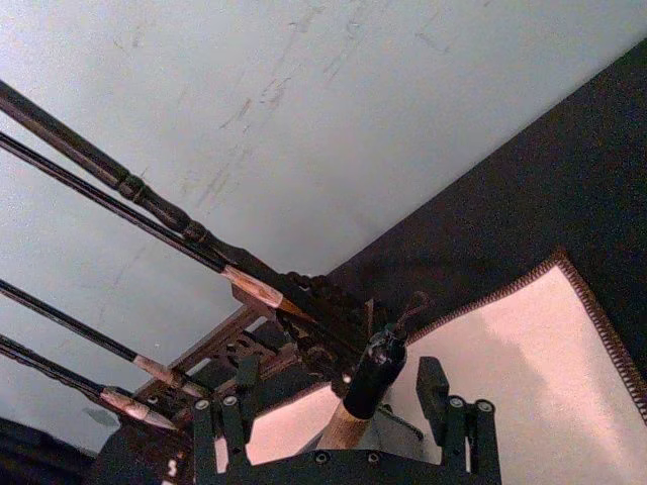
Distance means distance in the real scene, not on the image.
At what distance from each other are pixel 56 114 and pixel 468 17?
14.43 inches

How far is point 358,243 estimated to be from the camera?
426mm

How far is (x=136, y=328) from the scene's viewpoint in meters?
0.580

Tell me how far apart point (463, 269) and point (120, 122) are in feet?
1.071

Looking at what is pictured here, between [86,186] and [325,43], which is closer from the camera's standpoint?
[86,186]

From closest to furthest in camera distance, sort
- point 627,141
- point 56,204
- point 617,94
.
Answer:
1. point 627,141
2. point 617,94
3. point 56,204

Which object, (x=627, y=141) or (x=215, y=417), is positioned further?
(x=627, y=141)

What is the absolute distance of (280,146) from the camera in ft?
1.195

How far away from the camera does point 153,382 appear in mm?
344

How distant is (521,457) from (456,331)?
7.9 cm

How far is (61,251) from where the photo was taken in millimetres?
491

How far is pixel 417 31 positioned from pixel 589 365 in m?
0.245

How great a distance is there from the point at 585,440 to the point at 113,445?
2.762 feet

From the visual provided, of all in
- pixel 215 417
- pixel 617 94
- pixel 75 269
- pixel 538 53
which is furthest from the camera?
pixel 75 269

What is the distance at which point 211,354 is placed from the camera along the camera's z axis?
30.1cm

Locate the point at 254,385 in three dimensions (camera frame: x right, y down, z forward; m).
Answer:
(-0.025, 0.053, 0.148)

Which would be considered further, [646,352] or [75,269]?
[75,269]

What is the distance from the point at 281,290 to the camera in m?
0.239

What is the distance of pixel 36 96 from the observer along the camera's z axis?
0.360m

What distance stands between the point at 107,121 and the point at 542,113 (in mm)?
380

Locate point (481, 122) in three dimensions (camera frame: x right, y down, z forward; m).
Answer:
(0.133, -0.100, 0.328)

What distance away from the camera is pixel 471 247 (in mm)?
284

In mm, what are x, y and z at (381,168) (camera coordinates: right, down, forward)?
(55, -69, 366)
